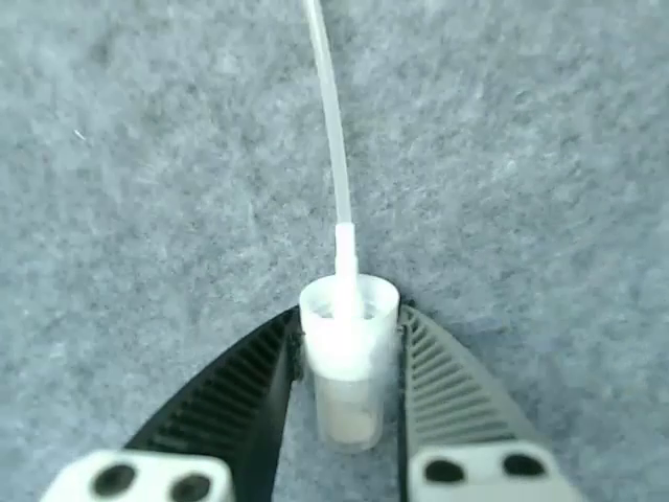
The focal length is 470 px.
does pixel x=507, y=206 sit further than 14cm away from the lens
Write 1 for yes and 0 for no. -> 0
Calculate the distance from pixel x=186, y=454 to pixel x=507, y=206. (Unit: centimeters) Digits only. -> 8.4
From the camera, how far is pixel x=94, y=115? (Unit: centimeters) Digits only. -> 10.9
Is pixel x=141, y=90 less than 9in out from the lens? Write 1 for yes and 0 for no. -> 1
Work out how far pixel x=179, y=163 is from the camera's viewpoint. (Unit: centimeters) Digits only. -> 11.2
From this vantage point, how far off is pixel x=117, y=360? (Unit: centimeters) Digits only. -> 13.6
